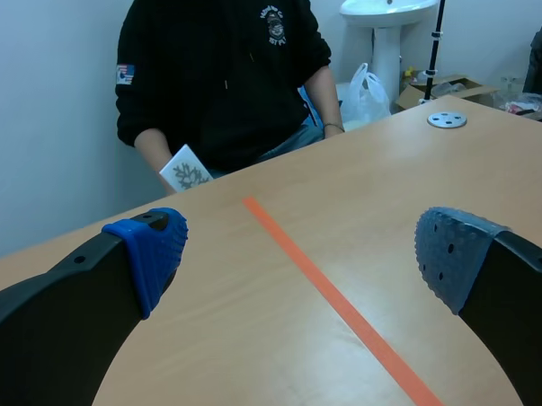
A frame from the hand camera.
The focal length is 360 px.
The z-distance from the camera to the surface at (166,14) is 0.78 m.
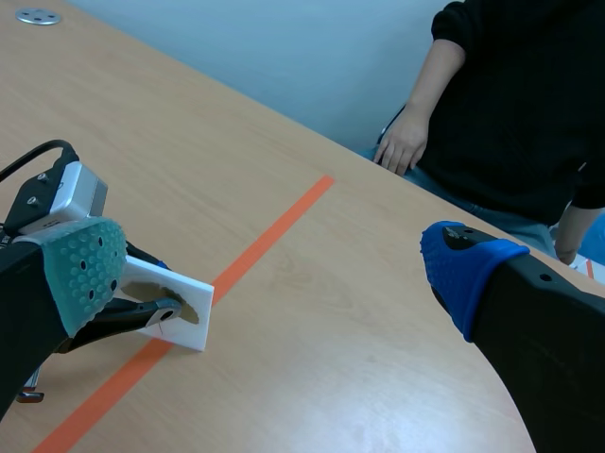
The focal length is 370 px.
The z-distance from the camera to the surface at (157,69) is 0.69 m.
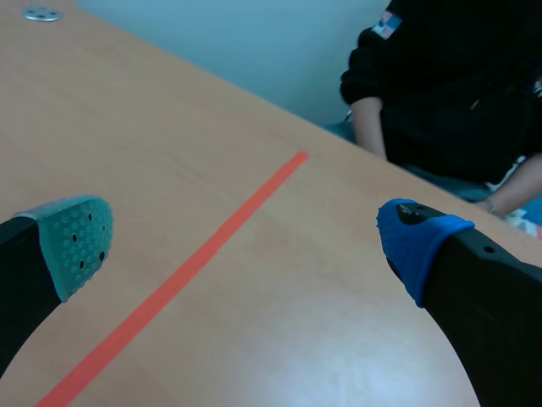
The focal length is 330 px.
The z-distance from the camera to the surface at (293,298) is 0.38 m.
